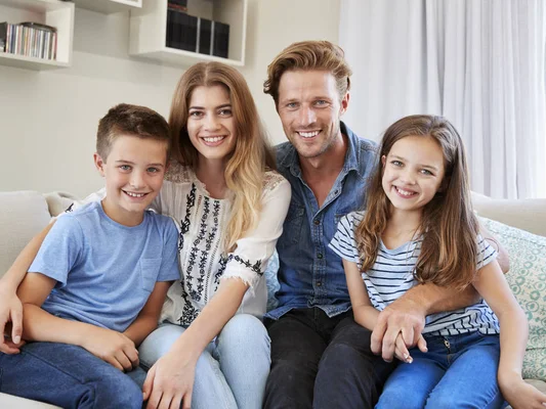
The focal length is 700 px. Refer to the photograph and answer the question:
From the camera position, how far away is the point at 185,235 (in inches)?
69.3

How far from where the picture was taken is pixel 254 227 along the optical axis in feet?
5.64

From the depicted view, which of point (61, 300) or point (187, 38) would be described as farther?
point (187, 38)

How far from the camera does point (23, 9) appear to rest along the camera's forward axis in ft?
9.40

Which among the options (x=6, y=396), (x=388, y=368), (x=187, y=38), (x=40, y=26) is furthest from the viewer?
(x=187, y=38)

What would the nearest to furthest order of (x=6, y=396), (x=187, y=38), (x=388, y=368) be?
(x=6, y=396)
(x=388, y=368)
(x=187, y=38)

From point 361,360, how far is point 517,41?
6.61 feet

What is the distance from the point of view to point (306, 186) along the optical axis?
1.93m

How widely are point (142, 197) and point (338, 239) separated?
50 cm

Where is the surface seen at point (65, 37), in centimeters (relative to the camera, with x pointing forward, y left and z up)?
(279, 83, 67)

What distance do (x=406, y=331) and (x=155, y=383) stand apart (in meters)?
0.53

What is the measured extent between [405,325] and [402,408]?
0.18 m

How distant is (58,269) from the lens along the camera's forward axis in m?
1.54

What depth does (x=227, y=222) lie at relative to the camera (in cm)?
176

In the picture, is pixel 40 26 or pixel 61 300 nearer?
pixel 61 300

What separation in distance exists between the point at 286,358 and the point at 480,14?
85.0 inches

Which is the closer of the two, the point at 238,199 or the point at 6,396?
the point at 6,396

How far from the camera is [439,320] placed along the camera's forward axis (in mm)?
1644

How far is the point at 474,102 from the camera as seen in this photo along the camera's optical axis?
3.12m

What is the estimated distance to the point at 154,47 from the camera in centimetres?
314

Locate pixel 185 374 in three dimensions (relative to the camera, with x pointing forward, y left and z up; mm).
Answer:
(1426, 178, -348)

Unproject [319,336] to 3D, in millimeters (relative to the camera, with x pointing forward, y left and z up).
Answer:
(1745, -115, -331)

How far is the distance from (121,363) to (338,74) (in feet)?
3.26
